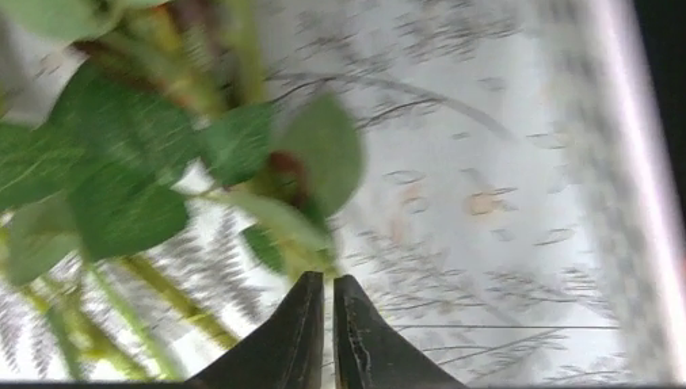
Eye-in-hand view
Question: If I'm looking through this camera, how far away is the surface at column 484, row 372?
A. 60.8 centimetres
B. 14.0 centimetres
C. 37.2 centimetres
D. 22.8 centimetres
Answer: D

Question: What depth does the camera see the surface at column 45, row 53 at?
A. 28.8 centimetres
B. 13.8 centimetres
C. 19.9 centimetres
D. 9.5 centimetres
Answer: C

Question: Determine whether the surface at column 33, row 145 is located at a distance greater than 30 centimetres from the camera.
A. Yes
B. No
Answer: B

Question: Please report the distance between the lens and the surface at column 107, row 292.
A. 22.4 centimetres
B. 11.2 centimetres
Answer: A

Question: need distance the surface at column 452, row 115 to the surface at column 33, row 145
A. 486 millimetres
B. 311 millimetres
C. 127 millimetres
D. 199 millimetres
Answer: C

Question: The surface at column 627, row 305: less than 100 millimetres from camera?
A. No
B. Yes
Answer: A

